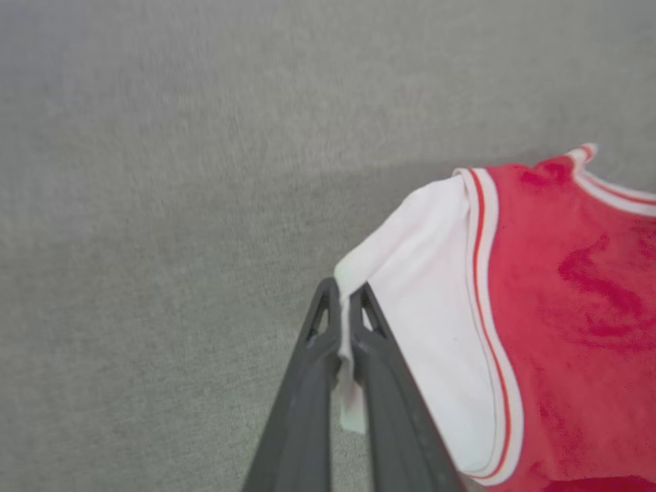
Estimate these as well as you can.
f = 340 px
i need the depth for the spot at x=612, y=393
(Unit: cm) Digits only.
17.2
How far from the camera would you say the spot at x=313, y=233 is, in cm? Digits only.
18.3
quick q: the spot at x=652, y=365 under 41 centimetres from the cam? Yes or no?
yes
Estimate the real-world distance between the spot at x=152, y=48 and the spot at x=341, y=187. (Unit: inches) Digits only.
5.2
